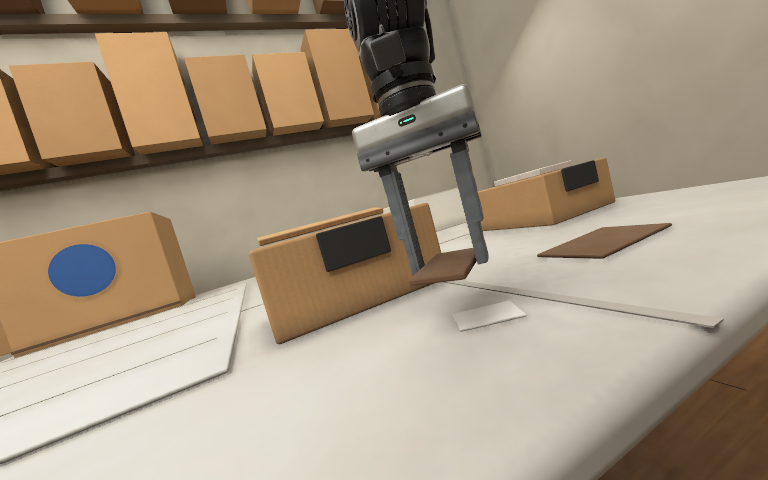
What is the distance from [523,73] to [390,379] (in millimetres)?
2414

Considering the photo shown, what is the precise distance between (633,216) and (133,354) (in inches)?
40.49

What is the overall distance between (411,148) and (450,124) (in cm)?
4.4

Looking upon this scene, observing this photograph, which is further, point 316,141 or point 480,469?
point 316,141

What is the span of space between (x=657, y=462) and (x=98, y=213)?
8.154 feet

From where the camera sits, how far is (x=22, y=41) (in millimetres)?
1531

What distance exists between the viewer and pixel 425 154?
349mm

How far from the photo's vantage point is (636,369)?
0.20 m

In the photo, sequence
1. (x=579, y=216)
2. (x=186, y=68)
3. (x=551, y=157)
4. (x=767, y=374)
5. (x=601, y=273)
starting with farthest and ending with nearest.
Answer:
(x=551, y=157) → (x=186, y=68) → (x=767, y=374) → (x=579, y=216) → (x=601, y=273)

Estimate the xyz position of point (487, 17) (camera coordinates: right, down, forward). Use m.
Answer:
(0.744, -1.599, 2.240)

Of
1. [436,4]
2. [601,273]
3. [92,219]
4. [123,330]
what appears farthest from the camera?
[436,4]

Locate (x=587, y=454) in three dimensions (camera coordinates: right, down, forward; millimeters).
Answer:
(109, 115, 167)

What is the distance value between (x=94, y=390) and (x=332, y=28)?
2.38 meters

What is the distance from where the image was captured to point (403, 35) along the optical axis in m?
0.31

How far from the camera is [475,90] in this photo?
99.45 inches

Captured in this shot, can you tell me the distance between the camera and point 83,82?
57.47 inches

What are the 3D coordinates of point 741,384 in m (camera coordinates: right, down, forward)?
(1.192, 0.482, 1.040)

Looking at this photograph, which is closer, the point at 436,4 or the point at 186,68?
the point at 186,68

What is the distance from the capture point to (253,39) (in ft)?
6.37

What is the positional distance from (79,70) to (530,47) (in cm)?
247.7

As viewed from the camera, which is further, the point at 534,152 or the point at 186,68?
the point at 534,152

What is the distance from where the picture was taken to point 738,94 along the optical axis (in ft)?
4.22

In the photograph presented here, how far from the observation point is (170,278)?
1173 millimetres
